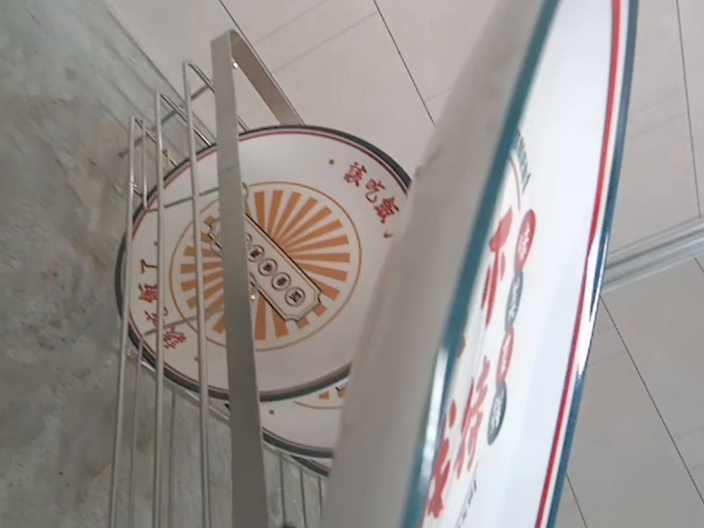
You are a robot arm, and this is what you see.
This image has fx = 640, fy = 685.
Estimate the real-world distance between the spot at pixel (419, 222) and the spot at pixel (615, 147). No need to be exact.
0.15 m
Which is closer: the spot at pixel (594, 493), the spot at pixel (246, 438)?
the spot at pixel (246, 438)
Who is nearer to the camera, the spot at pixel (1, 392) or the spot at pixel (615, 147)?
the spot at pixel (615, 147)
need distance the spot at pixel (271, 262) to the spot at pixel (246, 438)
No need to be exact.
0.14 m
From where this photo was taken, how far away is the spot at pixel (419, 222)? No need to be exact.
0.08 m
